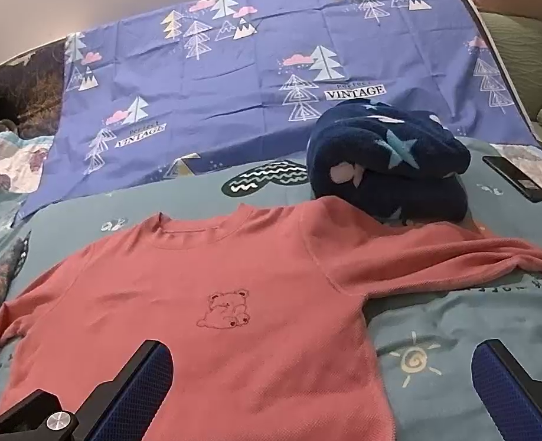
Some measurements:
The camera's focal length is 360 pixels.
pixel (529, 394) distance to camera: 66 millimetres.
distance camera to pixel (335, 379): 247 millimetres.
pixel (502, 248) camera depth: 338 millimetres.
viewer distance to pixel (175, 35): 1135 millimetres.
